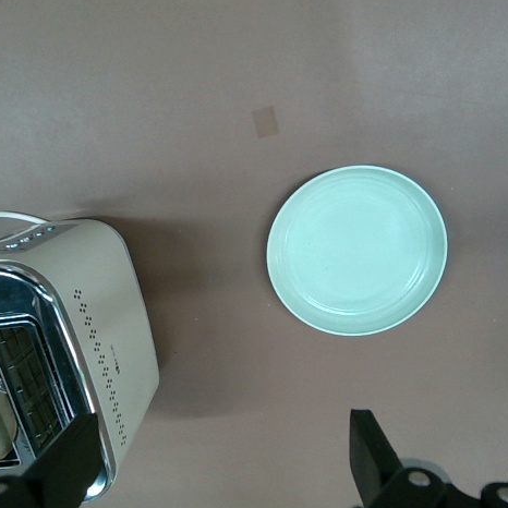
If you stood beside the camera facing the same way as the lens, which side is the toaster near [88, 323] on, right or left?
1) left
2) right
1
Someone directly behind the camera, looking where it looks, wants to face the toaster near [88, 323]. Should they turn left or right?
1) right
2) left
2
